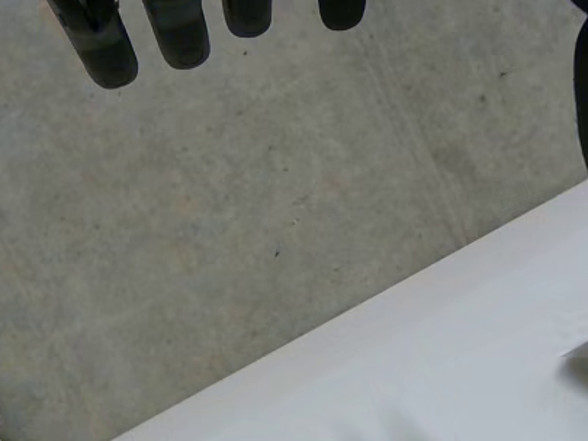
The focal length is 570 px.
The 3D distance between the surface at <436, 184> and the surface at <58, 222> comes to 430 millimetres.
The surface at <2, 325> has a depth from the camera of 652 millimetres.
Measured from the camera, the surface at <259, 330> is 673 millimetres away.
